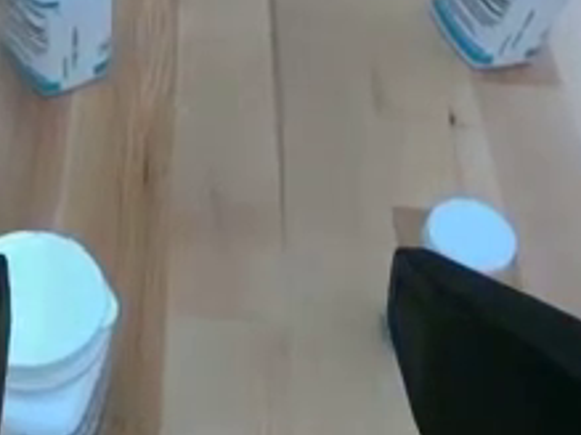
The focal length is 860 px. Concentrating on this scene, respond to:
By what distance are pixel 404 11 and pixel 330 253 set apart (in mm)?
152

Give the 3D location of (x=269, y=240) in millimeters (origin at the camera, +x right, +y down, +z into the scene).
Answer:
(-9, 8, 336)

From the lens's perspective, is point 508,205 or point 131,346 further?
point 508,205

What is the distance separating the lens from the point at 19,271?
0.210 metres

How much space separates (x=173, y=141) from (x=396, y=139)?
0.096 meters

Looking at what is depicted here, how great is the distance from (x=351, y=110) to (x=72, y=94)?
12.2 centimetres

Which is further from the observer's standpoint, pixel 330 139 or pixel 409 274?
pixel 330 139

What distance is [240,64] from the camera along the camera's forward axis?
0.389 m

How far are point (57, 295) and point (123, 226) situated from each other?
11.7 centimetres

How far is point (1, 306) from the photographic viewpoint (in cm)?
9.2

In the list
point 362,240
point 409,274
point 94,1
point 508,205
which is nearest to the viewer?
point 409,274

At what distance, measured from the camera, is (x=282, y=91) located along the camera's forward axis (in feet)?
1.259

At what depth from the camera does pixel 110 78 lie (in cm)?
36.8

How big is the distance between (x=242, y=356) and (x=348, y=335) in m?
0.040

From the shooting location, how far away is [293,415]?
0.297 meters

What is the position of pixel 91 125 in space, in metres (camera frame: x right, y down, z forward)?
(-0.083, -0.038, 0.351)

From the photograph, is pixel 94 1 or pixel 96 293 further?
pixel 94 1

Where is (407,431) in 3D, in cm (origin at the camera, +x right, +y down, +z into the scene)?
(3.6, 7.0, 30.4)

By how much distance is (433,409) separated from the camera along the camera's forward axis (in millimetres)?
100

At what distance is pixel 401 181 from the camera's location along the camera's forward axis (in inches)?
14.45

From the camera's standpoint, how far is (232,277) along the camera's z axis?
1.060ft

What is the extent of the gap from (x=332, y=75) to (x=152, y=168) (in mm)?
100

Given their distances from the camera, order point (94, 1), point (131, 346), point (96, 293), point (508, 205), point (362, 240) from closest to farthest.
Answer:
point (96, 293)
point (131, 346)
point (94, 1)
point (362, 240)
point (508, 205)
